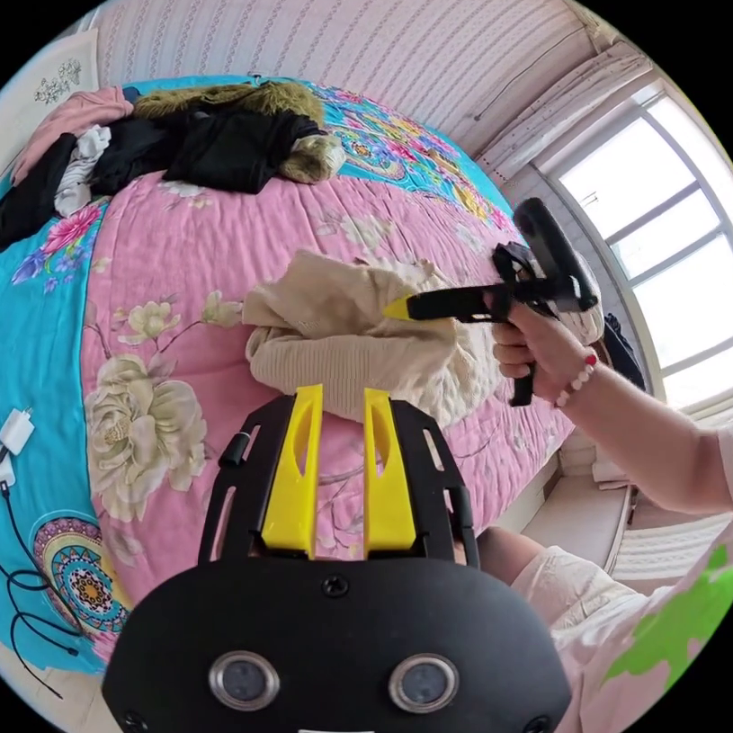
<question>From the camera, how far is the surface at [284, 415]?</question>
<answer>97mm</answer>
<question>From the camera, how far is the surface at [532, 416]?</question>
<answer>563mm</answer>
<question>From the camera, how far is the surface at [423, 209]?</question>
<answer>640mm</answer>
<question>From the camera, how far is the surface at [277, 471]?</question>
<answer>74mm</answer>
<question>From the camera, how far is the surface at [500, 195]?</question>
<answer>1245mm</answer>
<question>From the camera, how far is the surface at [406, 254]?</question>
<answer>510mm</answer>
